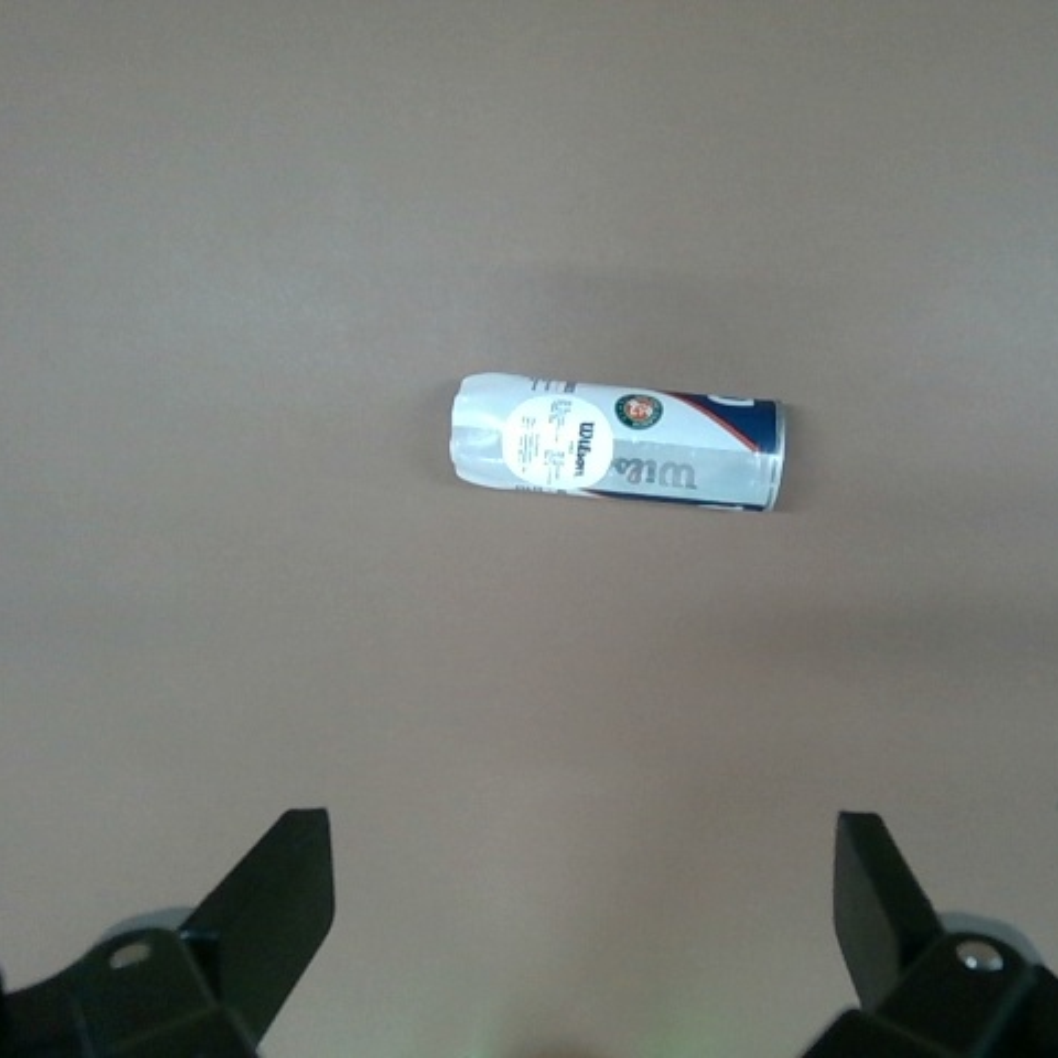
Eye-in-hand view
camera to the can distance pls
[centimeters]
53.2 cm
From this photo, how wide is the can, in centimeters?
7.0 cm
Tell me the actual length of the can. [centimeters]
20.8 cm
